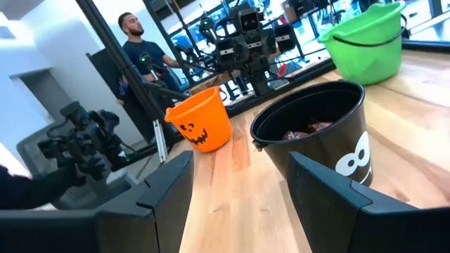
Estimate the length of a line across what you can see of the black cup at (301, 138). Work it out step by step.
Actual size ≈ 12.6 cm
Opposite edges: (253, 143), (367, 132)
Size in the image = √((367 - 253)² + (143 - 132)²) = 115 px
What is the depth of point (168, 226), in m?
0.071
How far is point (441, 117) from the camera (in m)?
0.307
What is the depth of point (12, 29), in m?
3.150
